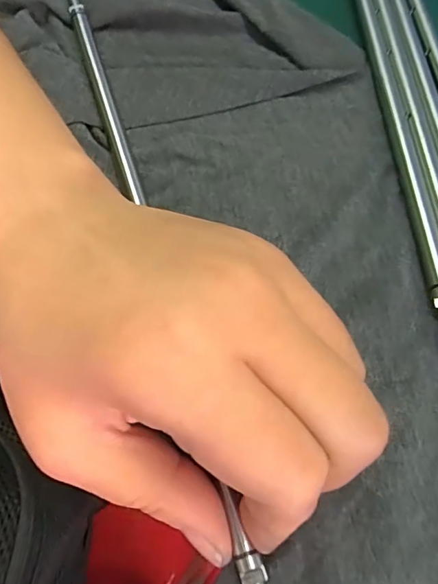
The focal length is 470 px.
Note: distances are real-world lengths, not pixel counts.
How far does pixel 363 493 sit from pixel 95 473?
7.6 centimetres

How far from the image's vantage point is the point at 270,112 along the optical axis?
0.651 feet

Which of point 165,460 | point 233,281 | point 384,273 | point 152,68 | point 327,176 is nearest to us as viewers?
point 233,281

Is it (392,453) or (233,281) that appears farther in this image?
(392,453)

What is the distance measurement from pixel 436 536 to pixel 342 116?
0.510ft

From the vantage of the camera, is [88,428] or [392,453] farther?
[392,453]

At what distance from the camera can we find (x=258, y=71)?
0.205m

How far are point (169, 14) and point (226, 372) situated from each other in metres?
0.194

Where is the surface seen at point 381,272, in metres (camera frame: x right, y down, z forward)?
(0.056, -0.007, 0.162)

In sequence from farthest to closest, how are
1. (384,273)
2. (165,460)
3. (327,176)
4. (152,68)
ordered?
(152,68), (327,176), (384,273), (165,460)

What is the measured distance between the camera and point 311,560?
5.10 inches

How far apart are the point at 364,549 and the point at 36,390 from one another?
3.81 inches

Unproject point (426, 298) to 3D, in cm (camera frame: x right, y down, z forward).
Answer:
(7.0, 0.2, 16.0)

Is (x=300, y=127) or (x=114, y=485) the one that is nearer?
(x=114, y=485)

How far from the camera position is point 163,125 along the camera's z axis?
0.199 meters

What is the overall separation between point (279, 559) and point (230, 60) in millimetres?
195

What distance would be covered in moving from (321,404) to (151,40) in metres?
0.192

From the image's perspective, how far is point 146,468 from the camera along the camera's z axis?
124mm

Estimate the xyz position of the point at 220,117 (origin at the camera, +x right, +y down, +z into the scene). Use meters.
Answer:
(0.001, -0.074, 0.200)

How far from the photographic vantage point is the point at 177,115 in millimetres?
201

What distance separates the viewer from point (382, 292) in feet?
0.521

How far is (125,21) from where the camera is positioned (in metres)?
0.224

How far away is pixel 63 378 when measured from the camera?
10.9 centimetres
